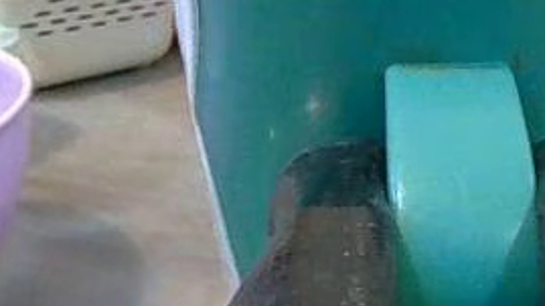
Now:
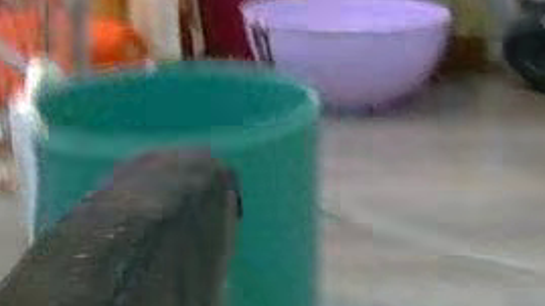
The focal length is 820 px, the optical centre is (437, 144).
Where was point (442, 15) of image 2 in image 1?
out of view
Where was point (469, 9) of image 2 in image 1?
out of view
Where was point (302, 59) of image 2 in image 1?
out of view
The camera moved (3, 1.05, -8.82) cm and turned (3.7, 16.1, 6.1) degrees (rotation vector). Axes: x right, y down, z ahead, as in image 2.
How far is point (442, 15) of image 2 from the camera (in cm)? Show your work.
In image 1: out of view, so can't triangulate
Depth ≈ 57.6 cm
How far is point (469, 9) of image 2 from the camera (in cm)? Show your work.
In image 1: out of view, so can't triangulate
Depth ≈ 64.0 cm
